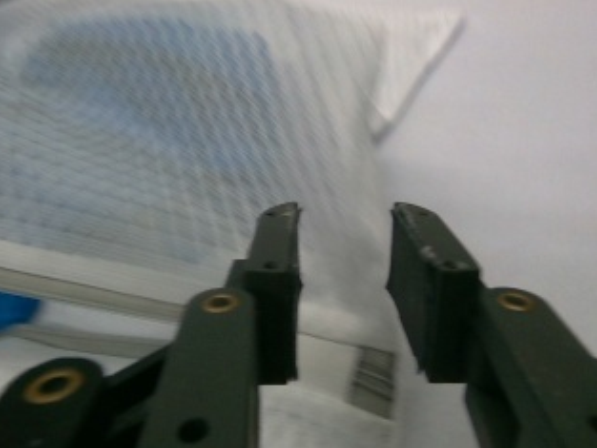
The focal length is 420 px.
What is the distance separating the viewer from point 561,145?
0.150 metres

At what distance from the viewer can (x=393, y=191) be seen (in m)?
0.159

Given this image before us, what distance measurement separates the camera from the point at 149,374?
2.65 inches

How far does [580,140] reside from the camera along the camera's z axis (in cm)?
14.9

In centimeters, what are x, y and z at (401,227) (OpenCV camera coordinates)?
(2.4, 0.1, 9.5)

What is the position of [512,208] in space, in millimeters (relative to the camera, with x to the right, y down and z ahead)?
(74, -5, 140)

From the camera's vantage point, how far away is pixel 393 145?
0.572ft

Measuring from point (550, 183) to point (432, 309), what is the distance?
0.097 m

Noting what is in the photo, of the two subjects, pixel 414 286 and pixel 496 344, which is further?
pixel 414 286

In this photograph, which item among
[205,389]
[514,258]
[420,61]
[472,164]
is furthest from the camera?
[420,61]

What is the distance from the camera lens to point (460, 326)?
7.5cm

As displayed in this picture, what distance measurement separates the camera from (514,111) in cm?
16.7

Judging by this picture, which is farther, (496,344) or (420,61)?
(420,61)

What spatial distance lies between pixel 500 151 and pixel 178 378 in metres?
0.146

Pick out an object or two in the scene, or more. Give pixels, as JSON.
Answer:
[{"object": "mesh", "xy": [206, 140]}]

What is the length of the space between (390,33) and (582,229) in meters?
0.155

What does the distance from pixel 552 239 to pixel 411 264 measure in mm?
72

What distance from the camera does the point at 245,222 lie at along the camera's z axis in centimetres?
16.4
